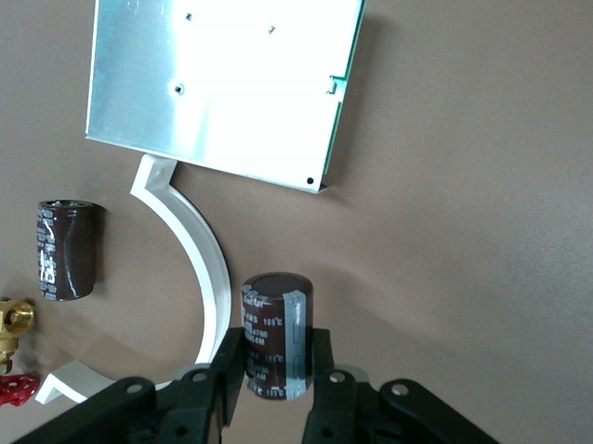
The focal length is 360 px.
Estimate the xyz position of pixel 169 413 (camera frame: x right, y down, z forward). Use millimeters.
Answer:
(-33, 50, 92)

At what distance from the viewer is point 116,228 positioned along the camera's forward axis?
0.790 ft

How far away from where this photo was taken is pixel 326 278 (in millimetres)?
215

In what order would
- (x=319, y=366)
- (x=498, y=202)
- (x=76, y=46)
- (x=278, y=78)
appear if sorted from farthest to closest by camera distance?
1. (x=76, y=46)
2. (x=498, y=202)
3. (x=278, y=78)
4. (x=319, y=366)

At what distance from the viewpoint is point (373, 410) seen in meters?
0.108

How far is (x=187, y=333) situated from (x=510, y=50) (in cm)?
24.9

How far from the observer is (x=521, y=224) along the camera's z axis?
187mm

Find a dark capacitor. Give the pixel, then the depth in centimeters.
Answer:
(276, 333), 14.1 centimeters

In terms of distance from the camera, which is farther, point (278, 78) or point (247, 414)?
point (247, 414)

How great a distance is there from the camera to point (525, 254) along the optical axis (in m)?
0.189

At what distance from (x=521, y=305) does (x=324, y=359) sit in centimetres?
12.7

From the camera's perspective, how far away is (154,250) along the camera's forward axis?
23.7cm

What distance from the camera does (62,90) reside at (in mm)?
232

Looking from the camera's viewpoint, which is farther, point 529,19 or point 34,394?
point 34,394

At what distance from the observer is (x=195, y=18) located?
0.546 feet

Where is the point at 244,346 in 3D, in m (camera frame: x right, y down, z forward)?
(-0.022, 0.052, 0.151)

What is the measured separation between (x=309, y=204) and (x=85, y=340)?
0.644 ft
